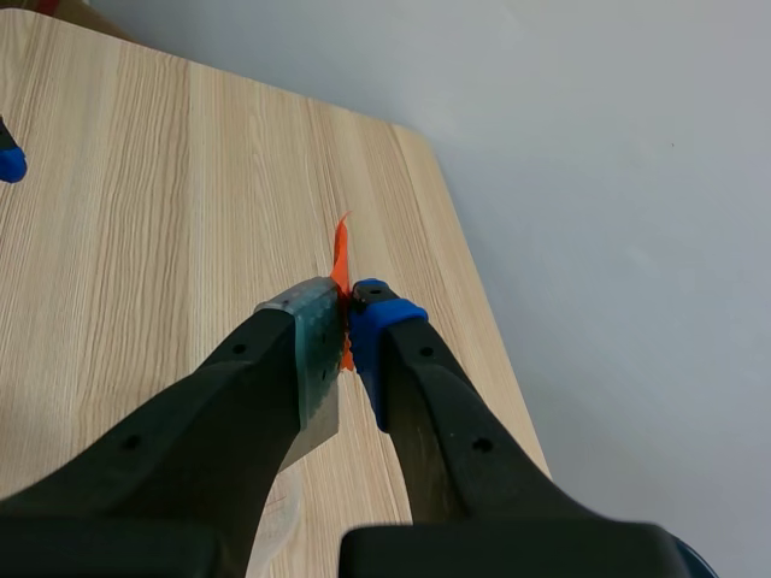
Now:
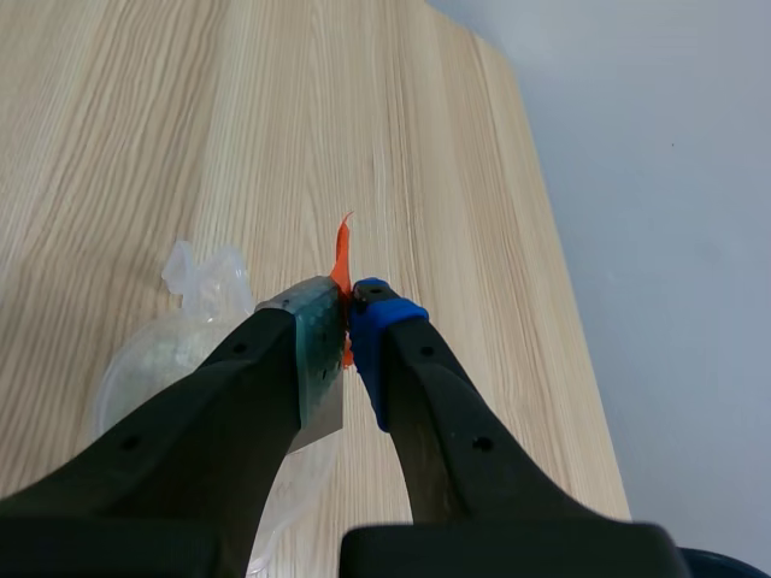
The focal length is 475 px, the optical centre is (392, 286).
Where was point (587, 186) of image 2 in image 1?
[512, 227]
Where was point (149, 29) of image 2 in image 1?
[133, 208]
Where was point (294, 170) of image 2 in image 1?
[256, 290]
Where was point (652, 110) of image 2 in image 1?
[547, 162]
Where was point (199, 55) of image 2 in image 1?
[171, 218]
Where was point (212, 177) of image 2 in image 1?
[196, 313]
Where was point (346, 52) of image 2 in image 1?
[284, 178]
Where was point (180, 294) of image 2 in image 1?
hidden
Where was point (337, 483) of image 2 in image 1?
[319, 521]
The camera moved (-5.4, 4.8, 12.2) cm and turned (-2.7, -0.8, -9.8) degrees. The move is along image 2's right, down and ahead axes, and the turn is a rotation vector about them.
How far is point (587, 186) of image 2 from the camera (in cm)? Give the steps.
Match in image 1: (512, 227)
Lens distortion: small
Without the rotation = (512, 227) rotated by (2.7, 0.8, 9.8) degrees = (530, 226)
Parallax in x = 530 - 587 = -57 px
Pixels from centre = 530 - 392 = 138 px
Depth = (focal length * move right - pixels from centre * move ahead) / parallax = (475 * (-5.4) - 138 * 12.2) / (-57) = (-2565 - 1683.6) / (-57) = -4248.6 / (-57) = 74.5 cm
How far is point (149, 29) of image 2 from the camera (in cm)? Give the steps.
Match in image 1: (133, 208)
Lens distortion: small
Without the rotation = (133, 208) rotated by (2.7, 0.8, 9.8) degrees = (158, 143)
Parallax in y = 143 - 29 = 114 px
Pixels from centre = 143 - 286 = -143 px
Depth = (focal length * move down - pixels from centre * move ahead) / parallax = (475 * 4.8 - (-143) * 12.2) / 114 = (2280 - (-1744.6)) / 114 = 4024.6 / 114 = 35.3 cm
